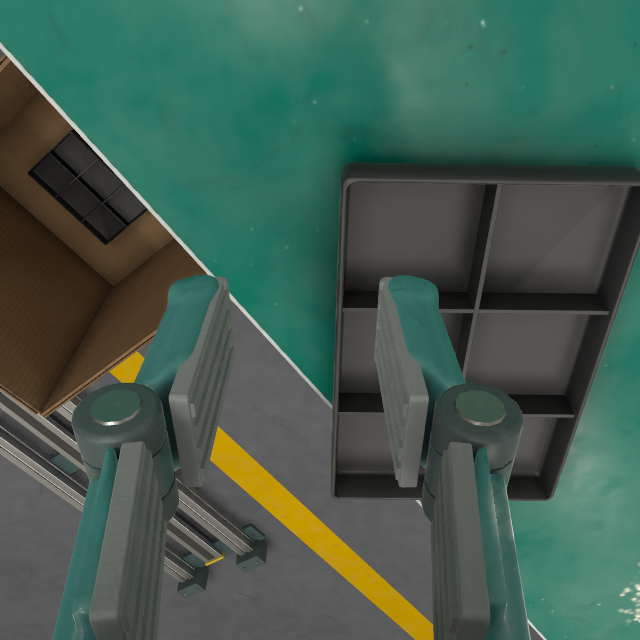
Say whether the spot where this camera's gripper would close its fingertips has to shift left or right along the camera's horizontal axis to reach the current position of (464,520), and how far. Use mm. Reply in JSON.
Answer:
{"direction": "right", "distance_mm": 24}

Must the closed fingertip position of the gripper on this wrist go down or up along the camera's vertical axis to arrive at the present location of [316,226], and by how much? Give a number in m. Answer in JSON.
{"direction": "up", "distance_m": 0.045}

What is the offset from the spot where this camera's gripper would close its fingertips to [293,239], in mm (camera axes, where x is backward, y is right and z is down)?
(-103, -7, -40)

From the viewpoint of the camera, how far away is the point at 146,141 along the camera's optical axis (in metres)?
0.218

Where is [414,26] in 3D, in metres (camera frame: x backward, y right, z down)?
(-0.197, 0.031, -0.097)

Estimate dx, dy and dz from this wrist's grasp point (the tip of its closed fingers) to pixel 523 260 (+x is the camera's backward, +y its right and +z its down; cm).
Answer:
(-10.6, 8.7, -3.2)

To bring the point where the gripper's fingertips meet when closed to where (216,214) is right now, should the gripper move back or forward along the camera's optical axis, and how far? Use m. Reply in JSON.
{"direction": "forward", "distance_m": 0.097}

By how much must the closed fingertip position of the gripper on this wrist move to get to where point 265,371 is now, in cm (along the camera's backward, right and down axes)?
(-109.4, -10.9, 9.9)

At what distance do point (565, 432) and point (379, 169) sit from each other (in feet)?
0.518

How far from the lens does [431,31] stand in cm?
19.8

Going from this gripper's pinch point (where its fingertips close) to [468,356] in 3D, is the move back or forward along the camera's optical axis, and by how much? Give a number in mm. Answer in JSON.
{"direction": "forward", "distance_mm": 116}

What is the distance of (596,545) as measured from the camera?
349mm

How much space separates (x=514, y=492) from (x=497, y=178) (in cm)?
17.1

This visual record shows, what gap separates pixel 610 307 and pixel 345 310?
10.7 cm

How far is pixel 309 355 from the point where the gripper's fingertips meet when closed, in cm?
13.6

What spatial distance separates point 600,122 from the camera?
0.214 metres

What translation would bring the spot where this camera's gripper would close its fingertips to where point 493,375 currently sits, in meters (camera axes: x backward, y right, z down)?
(-0.140, 0.084, 0.018)

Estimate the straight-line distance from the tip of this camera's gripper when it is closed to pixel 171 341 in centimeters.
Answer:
3.2

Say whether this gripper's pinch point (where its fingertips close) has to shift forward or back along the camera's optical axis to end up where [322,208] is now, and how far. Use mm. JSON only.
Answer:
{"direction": "forward", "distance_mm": 96}

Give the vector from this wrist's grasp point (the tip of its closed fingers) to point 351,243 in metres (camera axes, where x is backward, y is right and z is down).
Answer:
(-0.102, 0.016, -0.038)
